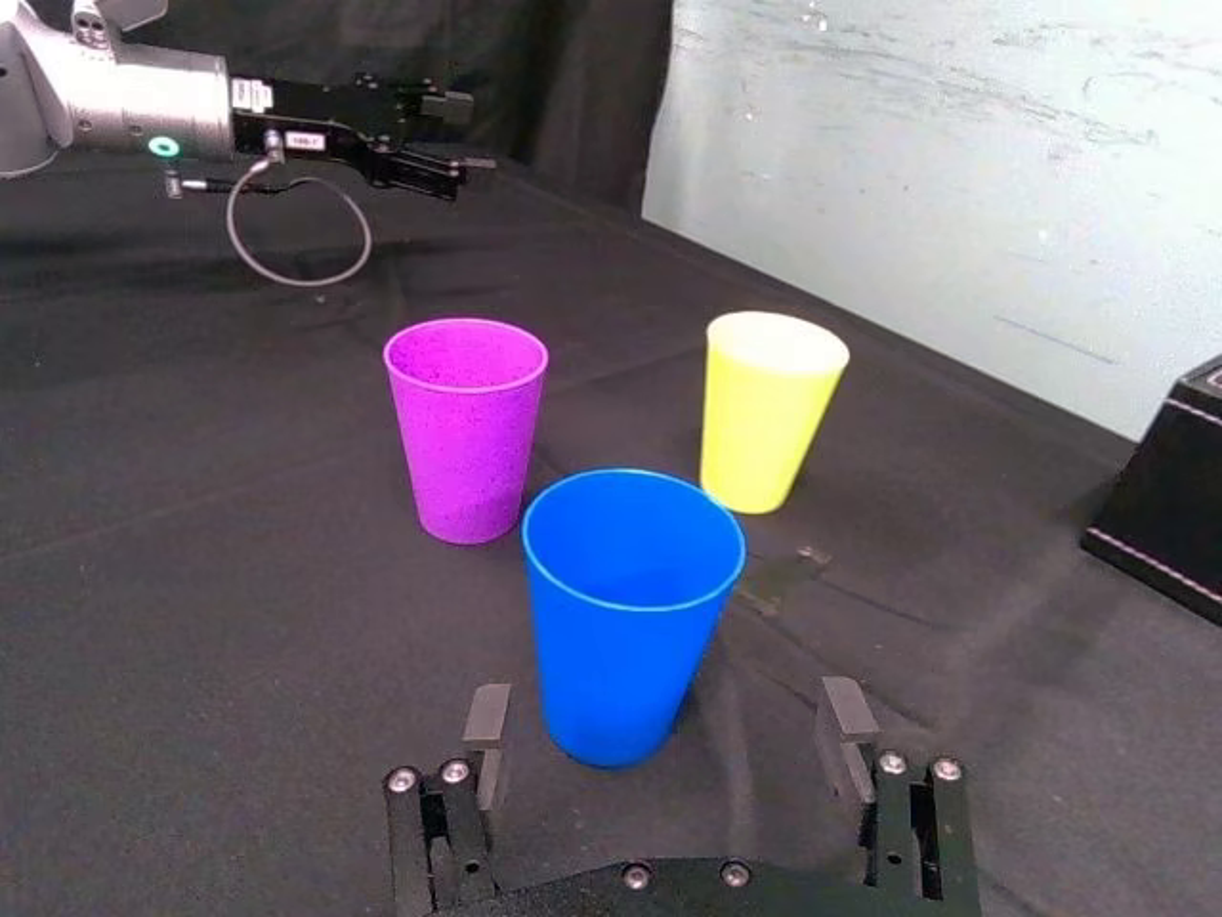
Q: In this image, is the blue cup near x=631, y=614 narrower than 90mm? True or false?
A: true
Q: Roughly how long would you say the blue cup near x=631, y=614 is? Reply in plain English.
A: The physical length of the blue cup near x=631, y=614 comes to roughly 89mm.
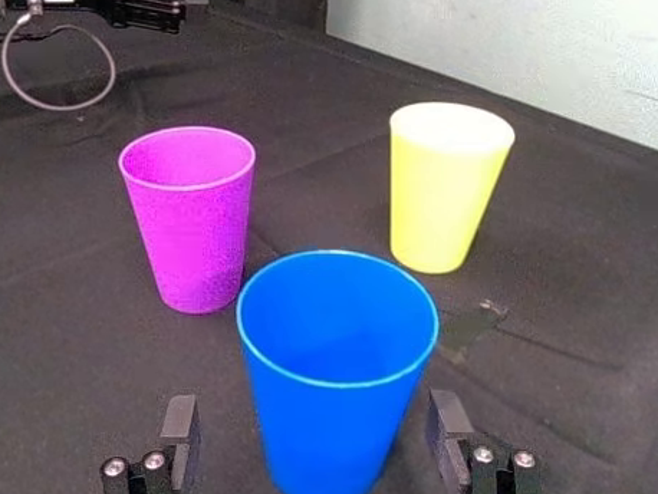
Q: In this image, is the purple cup near x=190, y=218 narrower than 70mm? True or false?
A: true
Q: Roughly how long would you say the purple cup near x=190, y=218 is? Reply in plain English.
A: The physical length of the purple cup near x=190, y=218 comes to roughly 96mm.
